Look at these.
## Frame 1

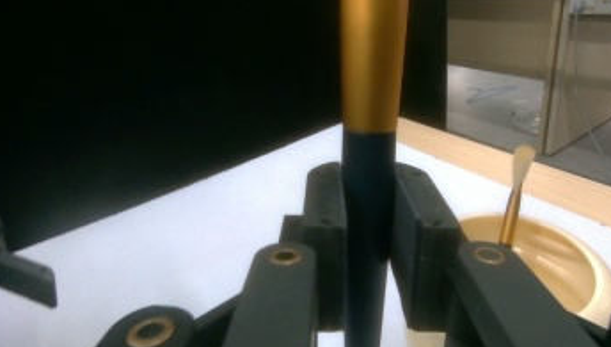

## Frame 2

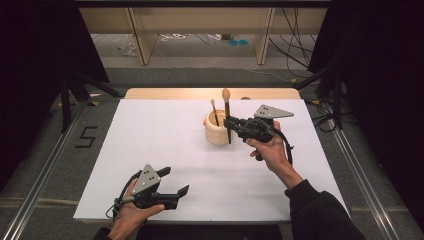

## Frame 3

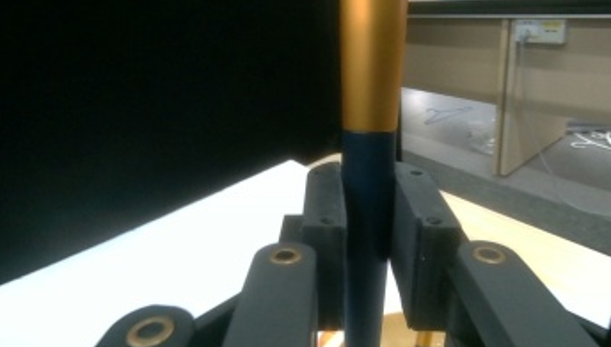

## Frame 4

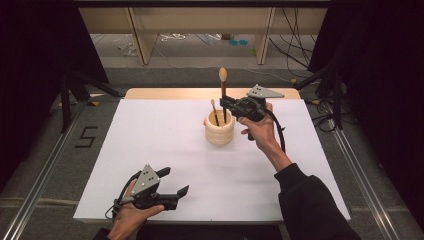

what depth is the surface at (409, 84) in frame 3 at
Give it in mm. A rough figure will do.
Roughly 1926 mm
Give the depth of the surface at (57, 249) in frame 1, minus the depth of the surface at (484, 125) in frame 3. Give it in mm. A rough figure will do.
-1753 mm
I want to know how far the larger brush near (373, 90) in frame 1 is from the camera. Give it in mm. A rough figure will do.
Roughly 71 mm
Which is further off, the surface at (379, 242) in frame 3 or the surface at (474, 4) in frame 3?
The surface at (474, 4) in frame 3
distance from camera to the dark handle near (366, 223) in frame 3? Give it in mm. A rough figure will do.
Roughly 91 mm
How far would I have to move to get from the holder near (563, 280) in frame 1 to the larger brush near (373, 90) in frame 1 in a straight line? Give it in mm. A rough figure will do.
Roughly 202 mm
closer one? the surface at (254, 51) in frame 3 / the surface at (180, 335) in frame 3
The surface at (180, 335) in frame 3
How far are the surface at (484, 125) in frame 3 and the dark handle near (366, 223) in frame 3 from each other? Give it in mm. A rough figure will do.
Roughly 2372 mm
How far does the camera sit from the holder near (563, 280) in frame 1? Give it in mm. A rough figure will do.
Roughly 206 mm
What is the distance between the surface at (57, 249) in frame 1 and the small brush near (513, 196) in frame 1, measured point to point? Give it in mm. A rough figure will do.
Roughly 472 mm
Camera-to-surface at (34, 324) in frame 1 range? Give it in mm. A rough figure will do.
Roughly 355 mm
